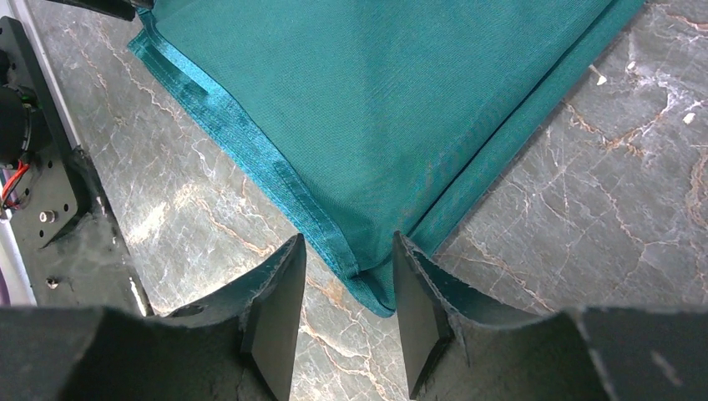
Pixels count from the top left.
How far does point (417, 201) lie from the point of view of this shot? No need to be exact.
approx. 168mm
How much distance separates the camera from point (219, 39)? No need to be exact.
approx. 220mm
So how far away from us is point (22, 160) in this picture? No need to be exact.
approx. 288mm
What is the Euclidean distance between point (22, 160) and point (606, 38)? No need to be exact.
approx. 395mm
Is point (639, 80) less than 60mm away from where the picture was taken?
no
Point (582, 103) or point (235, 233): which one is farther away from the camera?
point (235, 233)
